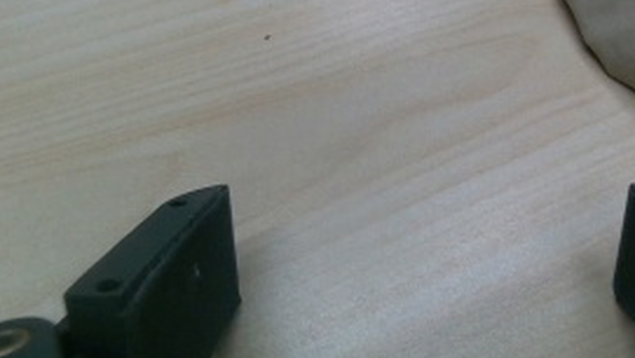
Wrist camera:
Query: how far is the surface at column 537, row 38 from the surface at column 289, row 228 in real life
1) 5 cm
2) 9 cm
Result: 2)
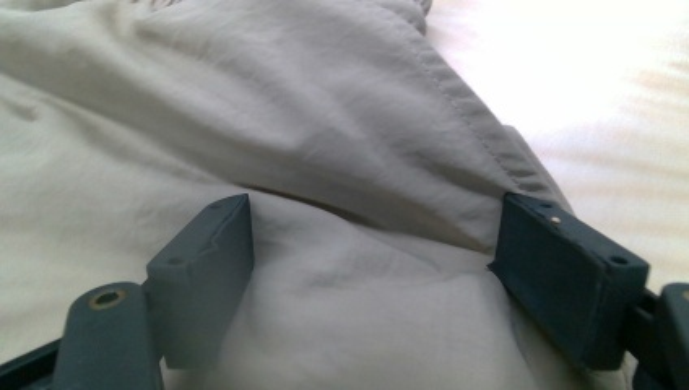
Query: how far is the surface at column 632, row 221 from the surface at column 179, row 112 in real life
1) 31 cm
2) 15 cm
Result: 2)
